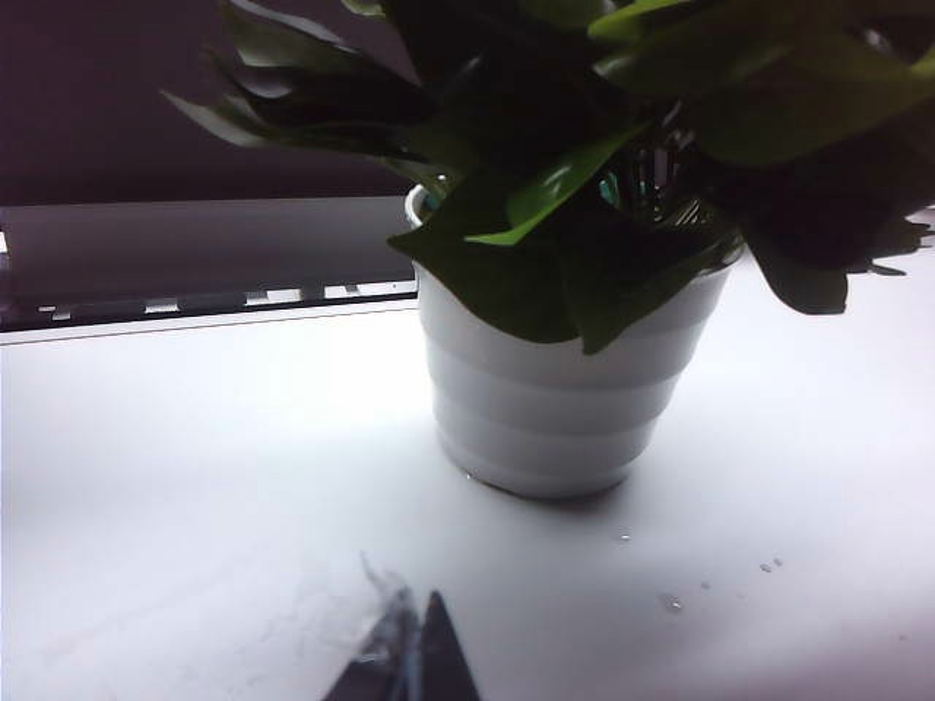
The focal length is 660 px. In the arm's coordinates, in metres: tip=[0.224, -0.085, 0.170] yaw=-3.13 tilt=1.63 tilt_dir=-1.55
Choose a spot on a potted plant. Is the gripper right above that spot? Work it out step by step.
Potted plant: at (599, 149)
Where the gripper would land: below the picture
Gap right in the picture ≈ 0.035 m
Gap up in the picture ≈ 0.102 m
Picture right, in the arm's axes = (cos(yaw), sin(yaw)) = (cos(-3.13), sin(-3.13)) = (-1.000, -0.012)
Picture up, in the arm's axes = (-sin(yaw), cos(yaw)) = (0.012, -1.000)
Move = gap right × picture right + gap up × picture up = 0.035 × (-1.000, -0.012) + 0.102 × (0.012, -1.000) = (-0.034, -0.102) m
New position = tip + move = (0.224, -0.085) + (-0.034, -0.102) = (0.190, -0.187) m
Length of the move = √((-0.034)² + (-0.102)²) = 0.108 m
Lined up (within 0.02 m)? 0.108 ≥ 0.02, so no
